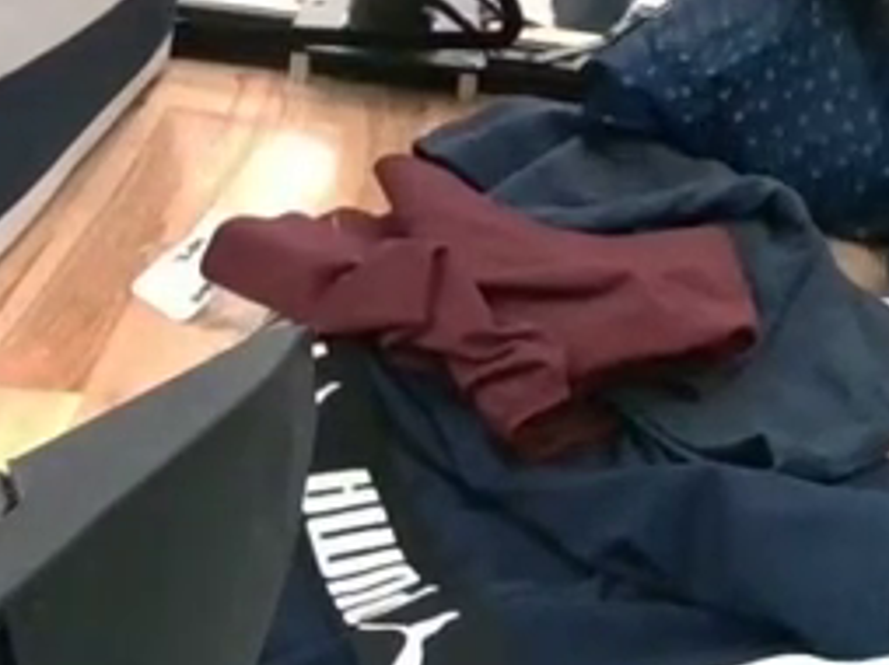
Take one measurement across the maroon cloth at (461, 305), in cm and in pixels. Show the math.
True span ≈ 21.0 cm
Edge pixels: (210, 247), (708, 363)
Span in the image = √((708 − 210)² + (363 − 247)²) = 511 px
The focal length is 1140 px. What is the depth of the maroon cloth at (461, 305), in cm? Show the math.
Distance from the camera = focal length × true span ÷ span in the image = 1140 × 21.0 ÷ 511 = 46.8 cm
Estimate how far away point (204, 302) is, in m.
0.494
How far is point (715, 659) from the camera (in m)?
0.306
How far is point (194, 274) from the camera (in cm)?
51.2
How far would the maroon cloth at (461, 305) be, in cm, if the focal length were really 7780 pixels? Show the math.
Distance from the camera = focal length × true span ÷ span in the image = 7780 × 21.0 ÷ 511 = 319.7 cm
